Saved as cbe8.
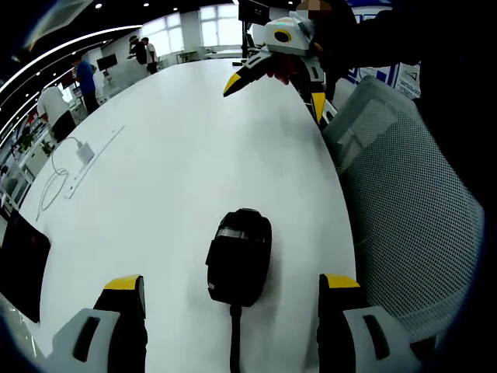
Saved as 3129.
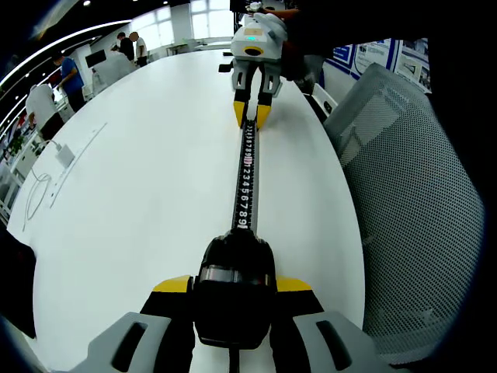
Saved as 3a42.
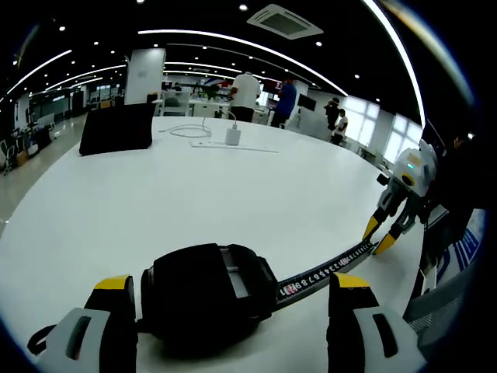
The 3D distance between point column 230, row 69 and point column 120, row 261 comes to 661 cm.
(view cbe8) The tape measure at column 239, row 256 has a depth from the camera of 11 cm.
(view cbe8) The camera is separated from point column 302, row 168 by 28 cm.
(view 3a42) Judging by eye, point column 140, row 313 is 10 cm from the camera.
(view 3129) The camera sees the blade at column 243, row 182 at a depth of 21 cm.
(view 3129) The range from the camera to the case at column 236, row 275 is 8 cm.
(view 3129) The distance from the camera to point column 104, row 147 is 27 cm.
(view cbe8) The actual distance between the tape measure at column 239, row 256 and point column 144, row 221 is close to 18 cm.
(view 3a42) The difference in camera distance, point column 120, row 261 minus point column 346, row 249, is -8 cm.
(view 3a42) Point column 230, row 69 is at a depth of 474 cm.
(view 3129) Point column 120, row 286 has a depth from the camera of 13 cm.
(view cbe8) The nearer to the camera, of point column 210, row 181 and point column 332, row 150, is point column 210, row 181.
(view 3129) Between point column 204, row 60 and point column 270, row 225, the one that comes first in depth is point column 270, row 225.
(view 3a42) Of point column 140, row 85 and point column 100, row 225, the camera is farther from point column 140, row 85.
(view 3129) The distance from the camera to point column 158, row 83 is 49 cm.
